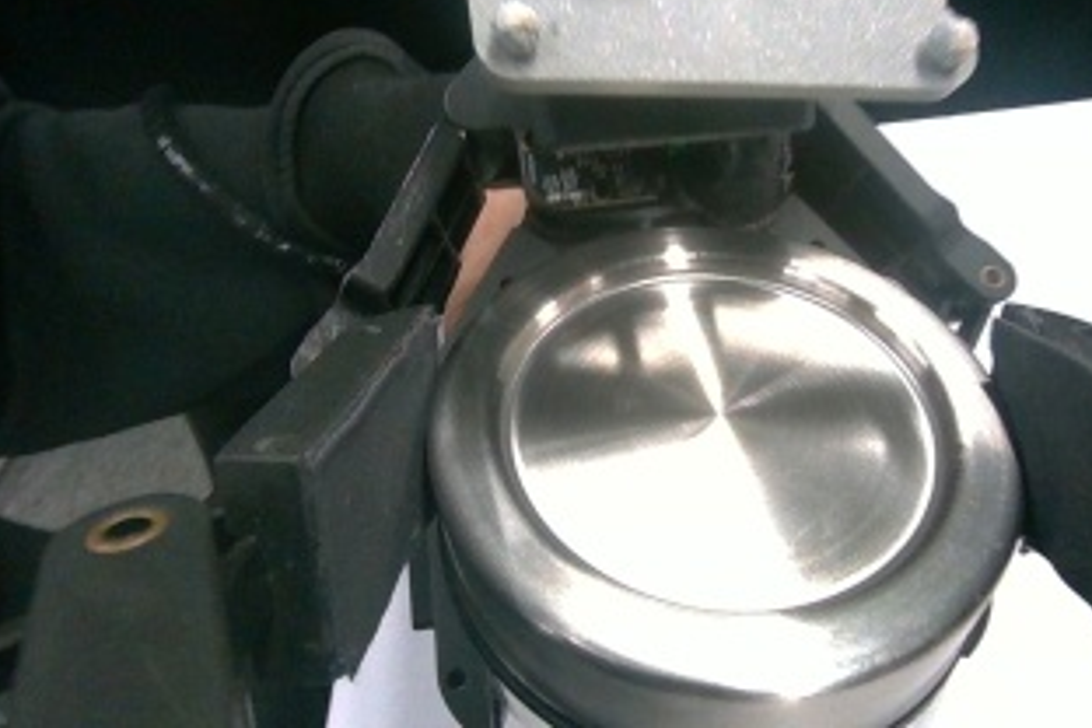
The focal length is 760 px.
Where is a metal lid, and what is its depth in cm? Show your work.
Pixel: (726, 477)
Edge pixels: (435, 477), (1016, 477)
Span in pixels = 1016 - 435 = 581 px
Physical span ≈ 6.2 cm
Distance = focal length × physical span / span in pixels = 760 × 6.2 / 581 = 8.1 cm
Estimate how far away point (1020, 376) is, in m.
0.09
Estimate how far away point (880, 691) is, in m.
0.07
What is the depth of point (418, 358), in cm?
8.6
